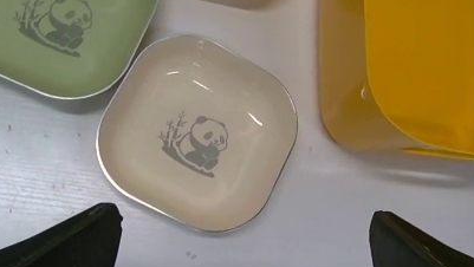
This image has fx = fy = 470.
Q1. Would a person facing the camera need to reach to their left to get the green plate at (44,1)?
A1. No.

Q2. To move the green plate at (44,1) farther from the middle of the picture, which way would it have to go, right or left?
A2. Left.

